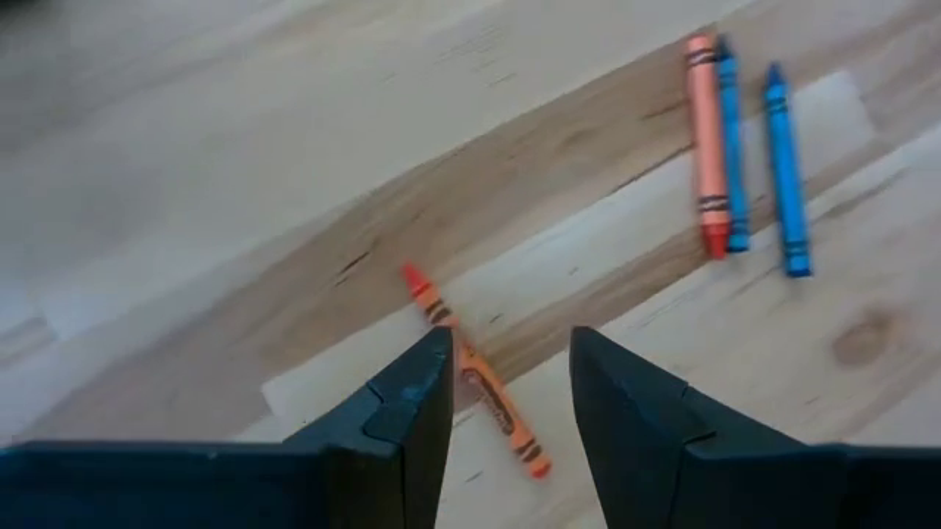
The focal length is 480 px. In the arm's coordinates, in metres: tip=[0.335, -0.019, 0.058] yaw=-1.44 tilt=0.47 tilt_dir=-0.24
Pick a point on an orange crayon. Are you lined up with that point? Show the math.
Orange crayon: at (474, 373)
Spot straight below the gripper: (468, 336)
Error right in the image ≈ 0.002 m
Error up in the image ≈ -0.013 m
Image right, in the arm's axes = (cos(yaw), sin(yaw)) = (cos(-1.44), sin(-1.44)) = (0.130, -0.991)
Image up, in the arm's axes = (-sin(yaw), cos(yaw)) = (0.991, 0.130)
Move = error right * image right + error up * image up = 0.002 * (0.130, -0.991) + (-0.013) * (0.991, 0.130) = (-0.013, -0.004) m
Target = tip + move = (0.335, -0.019) + (-0.013, -0.004) = (0.322, -0.023) m
Distance to move = sqrt((-0.013)^2 + (-0.004)^2) = 0.014 m
Lined up (within 0.02 m)? 0.014 < 0.02, so yes
